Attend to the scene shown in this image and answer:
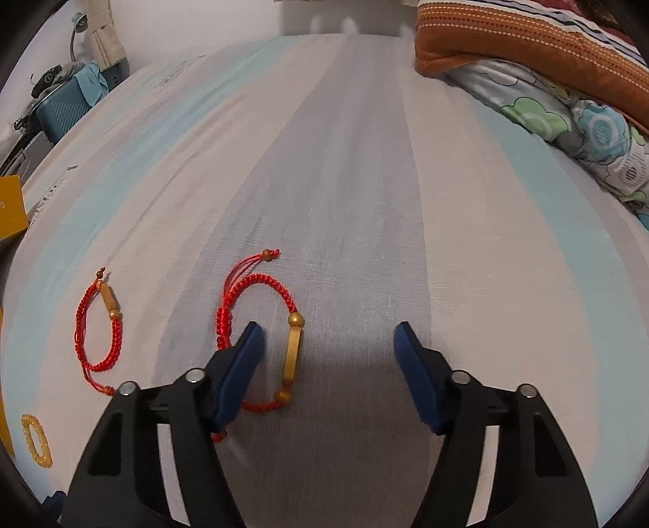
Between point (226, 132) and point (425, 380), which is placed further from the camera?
point (226, 132)

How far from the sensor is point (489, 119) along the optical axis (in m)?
0.313

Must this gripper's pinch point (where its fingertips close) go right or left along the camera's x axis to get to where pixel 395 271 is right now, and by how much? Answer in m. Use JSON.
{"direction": "right", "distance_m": 0.037}

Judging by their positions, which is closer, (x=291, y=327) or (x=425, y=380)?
(x=425, y=380)

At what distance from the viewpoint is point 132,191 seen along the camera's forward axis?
0.197 meters

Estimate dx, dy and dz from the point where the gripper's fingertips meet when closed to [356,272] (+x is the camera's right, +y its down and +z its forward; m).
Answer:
(0.013, -0.032, 0.014)

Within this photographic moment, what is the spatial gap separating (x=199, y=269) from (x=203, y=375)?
0.290ft

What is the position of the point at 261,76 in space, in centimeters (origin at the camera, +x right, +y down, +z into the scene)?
(-13.8, -37.3, 37.8)

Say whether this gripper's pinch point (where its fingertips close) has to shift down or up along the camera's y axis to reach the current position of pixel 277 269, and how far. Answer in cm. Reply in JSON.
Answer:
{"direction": "up", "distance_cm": 3.4}

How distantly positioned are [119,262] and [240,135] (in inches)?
7.37

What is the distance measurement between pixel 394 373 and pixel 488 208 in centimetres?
16.0

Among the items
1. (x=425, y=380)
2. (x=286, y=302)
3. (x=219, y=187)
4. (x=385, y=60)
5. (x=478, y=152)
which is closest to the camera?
(x=425, y=380)

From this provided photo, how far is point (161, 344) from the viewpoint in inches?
4.48

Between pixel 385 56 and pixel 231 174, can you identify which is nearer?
pixel 231 174

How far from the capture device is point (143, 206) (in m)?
0.181

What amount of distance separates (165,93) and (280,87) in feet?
1.256

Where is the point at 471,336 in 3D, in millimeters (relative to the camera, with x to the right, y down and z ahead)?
(79, 40, 120)

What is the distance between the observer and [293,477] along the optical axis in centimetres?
8.2

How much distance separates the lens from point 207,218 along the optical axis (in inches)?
6.63

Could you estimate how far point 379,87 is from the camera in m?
0.335

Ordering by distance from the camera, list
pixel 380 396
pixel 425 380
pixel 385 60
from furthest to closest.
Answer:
1. pixel 385 60
2. pixel 380 396
3. pixel 425 380

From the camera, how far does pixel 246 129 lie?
25.0cm

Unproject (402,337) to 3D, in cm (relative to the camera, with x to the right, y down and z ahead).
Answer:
(3.1, 3.2, 10.3)

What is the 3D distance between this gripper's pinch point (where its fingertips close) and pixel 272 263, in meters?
0.054

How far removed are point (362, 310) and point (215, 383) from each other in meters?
0.083

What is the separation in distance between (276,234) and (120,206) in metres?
0.189

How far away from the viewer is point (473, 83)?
353mm
